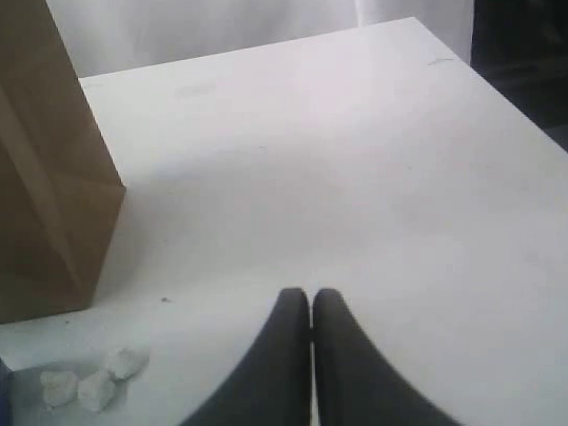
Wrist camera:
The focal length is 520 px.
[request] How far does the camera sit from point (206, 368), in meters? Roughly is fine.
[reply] 0.32 meters.
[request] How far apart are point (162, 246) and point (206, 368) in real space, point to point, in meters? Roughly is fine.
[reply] 0.12 meters.
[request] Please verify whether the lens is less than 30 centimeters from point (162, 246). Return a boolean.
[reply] False
